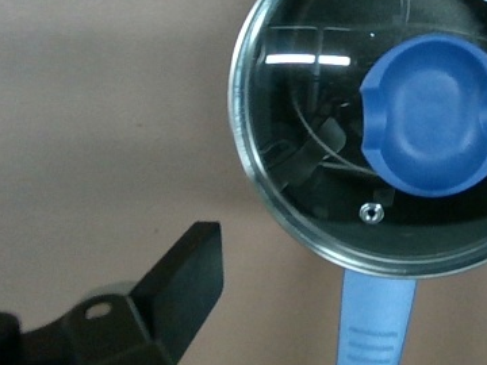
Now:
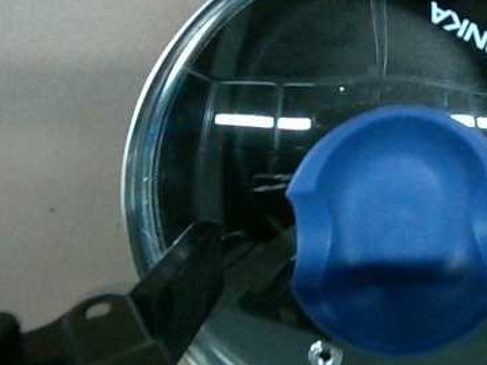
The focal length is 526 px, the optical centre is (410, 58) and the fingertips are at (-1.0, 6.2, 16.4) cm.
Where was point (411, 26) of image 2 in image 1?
out of view
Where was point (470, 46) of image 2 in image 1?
out of view
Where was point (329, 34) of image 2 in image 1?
out of view
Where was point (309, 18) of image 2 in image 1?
out of view
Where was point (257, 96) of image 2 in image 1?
[305, 38]
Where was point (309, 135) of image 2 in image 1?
[348, 69]
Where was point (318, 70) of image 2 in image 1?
[353, 19]
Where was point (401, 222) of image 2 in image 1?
[432, 111]
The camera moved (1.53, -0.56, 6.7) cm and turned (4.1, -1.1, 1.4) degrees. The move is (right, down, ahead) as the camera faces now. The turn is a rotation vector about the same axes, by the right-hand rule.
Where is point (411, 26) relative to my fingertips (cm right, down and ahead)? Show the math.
Match in image 1: out of view, so can't triangulate
Depth by eye ≈ 17.7 cm
Right of the camera = (x - centre x) · depth / focal length = (411 - 410) · 17.7 / 526 = 0.0 cm
Down from the camera = (y - centre y) · depth / focal length = (26 - 58) · 17.7 / 526 = -1.1 cm
From the fingertips = (right, down, depth) - fingertips = (0.0, -1.1, 17.7) - (-1.0, 6.2, 16.4) = (1.0, -7.3, 1.3) cm
Between the fingers? no
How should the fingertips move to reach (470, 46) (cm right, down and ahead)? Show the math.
Match in image 1: out of view, so can't triangulate
Depth by eye ≈ 17.6 cm
Right of the camera = (x - centre x) · depth / focal length = (470 - 410) · 17.6 / 526 = 2.0 cm
Down from the camera = (y - centre y) · depth / focal length = (46 - 58) · 17.6 / 526 = -0.4 cm
From the fingertips = (right, down, depth) - fingertips = (2.0, -0.4, 17.6) - (-1.0, 6.2, 16.4) = (3.0, -6.6, 1.2) cm
Between the fingers? no
